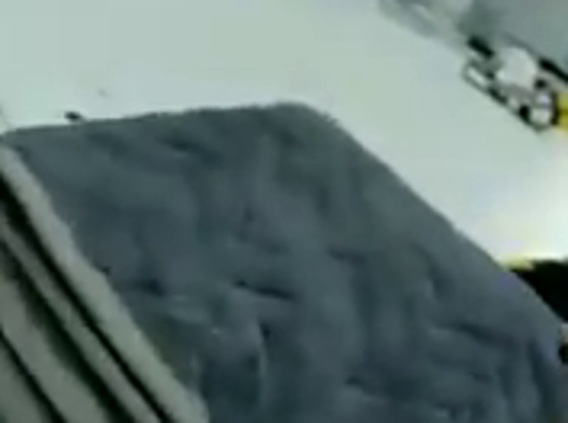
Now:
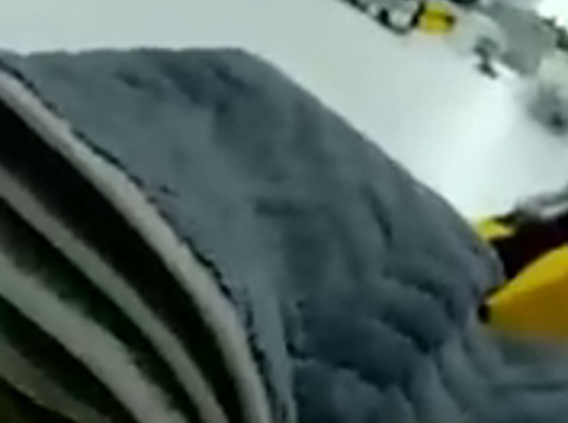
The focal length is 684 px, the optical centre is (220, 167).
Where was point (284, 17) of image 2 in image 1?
[452, 123]
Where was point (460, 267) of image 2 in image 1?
moved
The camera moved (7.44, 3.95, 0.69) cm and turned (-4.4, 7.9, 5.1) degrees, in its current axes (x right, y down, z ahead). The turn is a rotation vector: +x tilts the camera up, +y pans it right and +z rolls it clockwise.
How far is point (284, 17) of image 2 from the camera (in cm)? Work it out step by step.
Same point in image 1: (452, 123)
Lens distortion: too large to triangulate
Depth by eye ≈ 71.1 cm
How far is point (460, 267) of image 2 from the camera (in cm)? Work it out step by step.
Same point in image 1: it moved, so can't triangulate
Depth by eye ≈ 20.0 cm
